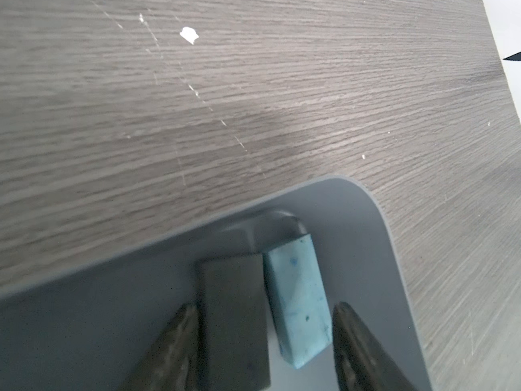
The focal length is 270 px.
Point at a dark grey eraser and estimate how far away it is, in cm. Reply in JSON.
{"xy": [233, 296], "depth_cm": 9.0}
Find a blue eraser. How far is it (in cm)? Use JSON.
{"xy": [291, 270], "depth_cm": 10.5}
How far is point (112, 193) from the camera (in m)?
0.09
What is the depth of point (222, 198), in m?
0.11
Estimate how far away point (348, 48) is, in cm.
18.2
